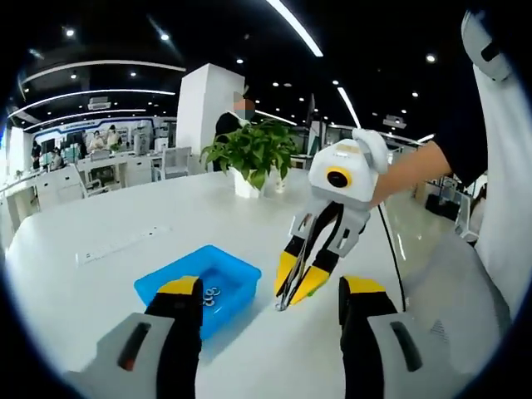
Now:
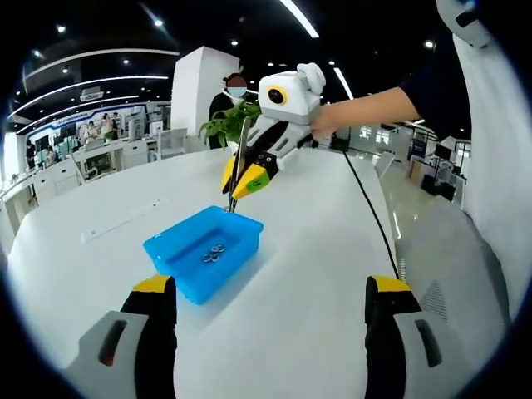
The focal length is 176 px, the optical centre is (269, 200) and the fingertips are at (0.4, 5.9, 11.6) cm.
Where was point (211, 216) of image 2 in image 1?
[207, 255]
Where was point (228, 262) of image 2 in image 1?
[223, 307]
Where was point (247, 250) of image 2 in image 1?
[244, 296]
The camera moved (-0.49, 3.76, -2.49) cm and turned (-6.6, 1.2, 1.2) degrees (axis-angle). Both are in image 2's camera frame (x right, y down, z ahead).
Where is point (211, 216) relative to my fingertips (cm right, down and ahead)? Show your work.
In image 1: (207, 255)
Lens distortion: too large to triangulate
Estimated depth ~ 33.2 cm
Right of the camera ~ -11.4 cm
Down from the camera ~ 3.1 cm
From the fingertips = (right, down, depth) - fingertips = (-11.4, 3.1, 33.2) - (0.4, 5.9, 11.6) = (-11.8, -2.8, 21.6) cm
Between the fingers? no
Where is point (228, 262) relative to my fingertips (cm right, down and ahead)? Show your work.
In image 1: (223, 307)
Lens distortion: too large to triangulate
Estimated depth ~ 22.6 cm
Right of the camera ~ -5.7 cm
Down from the camera ~ 8.5 cm
From the fingertips = (right, down, depth) - fingertips = (-5.7, 8.5, 22.6) - (0.4, 5.9, 11.6) = (-6.1, 2.6, 11.0) cm
Between the fingers? no
